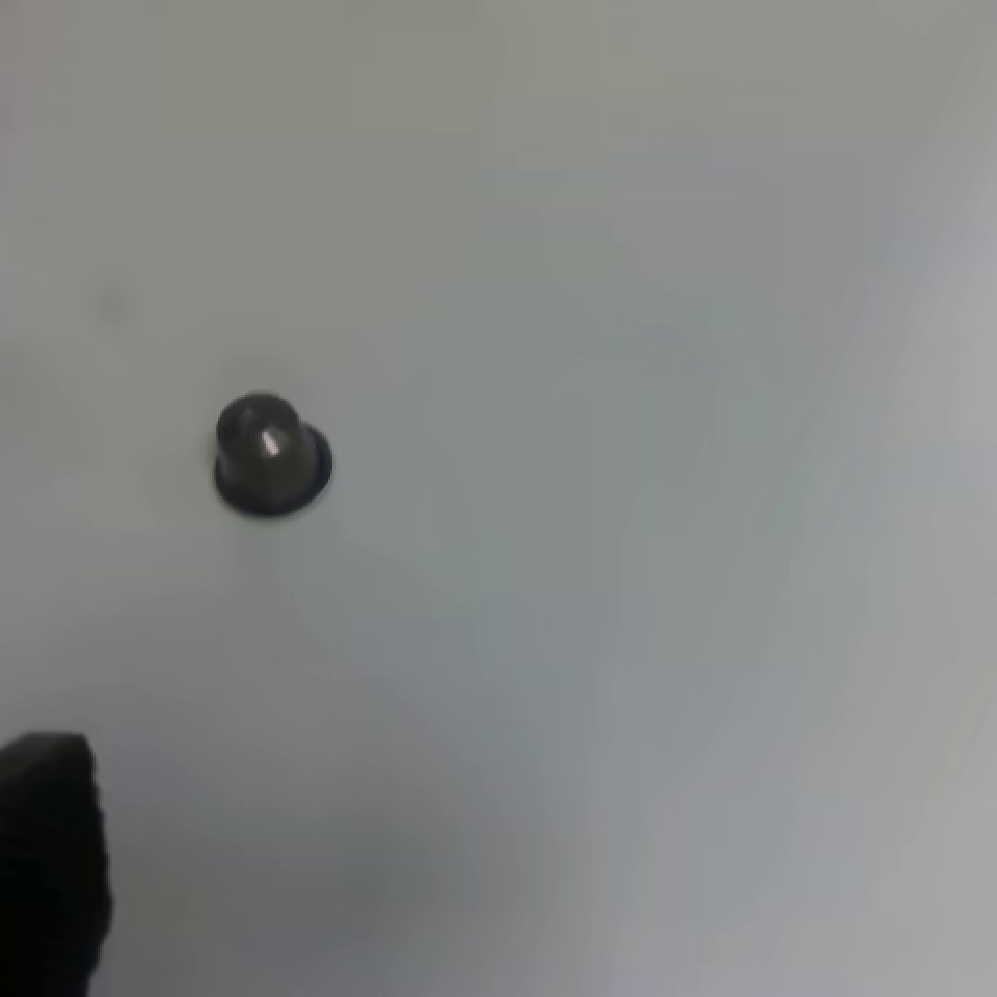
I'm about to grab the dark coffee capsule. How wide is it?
3.8 cm.
